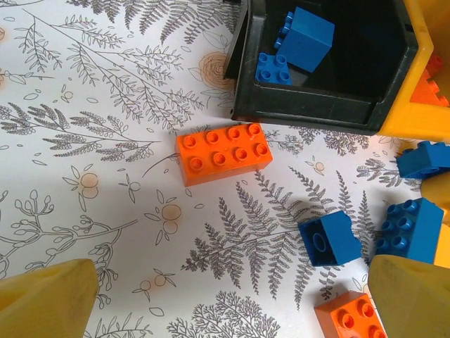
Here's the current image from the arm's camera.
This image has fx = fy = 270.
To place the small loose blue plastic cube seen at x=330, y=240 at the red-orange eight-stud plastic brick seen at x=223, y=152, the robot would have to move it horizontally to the left in the image.
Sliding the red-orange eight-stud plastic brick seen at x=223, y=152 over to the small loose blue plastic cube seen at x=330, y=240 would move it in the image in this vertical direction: down.
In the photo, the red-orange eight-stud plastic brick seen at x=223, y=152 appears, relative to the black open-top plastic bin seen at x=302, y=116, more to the left.
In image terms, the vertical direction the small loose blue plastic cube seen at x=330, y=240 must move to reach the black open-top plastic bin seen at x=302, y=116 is up.
